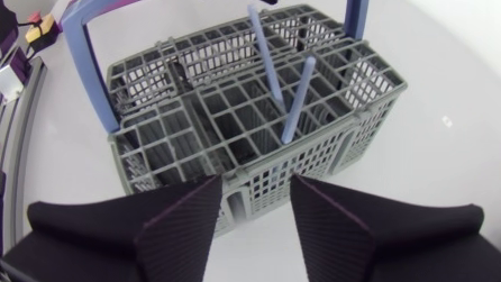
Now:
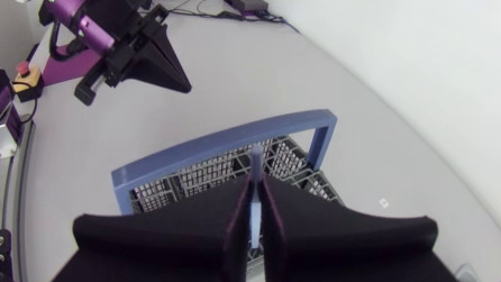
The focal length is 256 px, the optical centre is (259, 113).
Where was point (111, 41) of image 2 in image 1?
moved
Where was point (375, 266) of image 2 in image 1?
on the gripper
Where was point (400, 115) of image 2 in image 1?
[450, 33]
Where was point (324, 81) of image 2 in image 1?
out of view
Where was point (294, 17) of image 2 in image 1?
out of view
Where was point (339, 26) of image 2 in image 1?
out of view
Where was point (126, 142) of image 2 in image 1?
hidden
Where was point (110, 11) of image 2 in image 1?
moved
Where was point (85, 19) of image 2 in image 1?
moved
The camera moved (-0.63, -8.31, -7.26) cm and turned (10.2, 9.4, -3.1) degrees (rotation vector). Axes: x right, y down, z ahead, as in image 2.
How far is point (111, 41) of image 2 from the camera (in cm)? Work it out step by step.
In image 1: it moved, so can't triangulate
Estimated depth ≈ 21.5 cm
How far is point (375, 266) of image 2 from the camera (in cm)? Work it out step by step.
In image 1: it moves with the camera, so can't triangulate
Estimated depth ≈ 3.6 cm
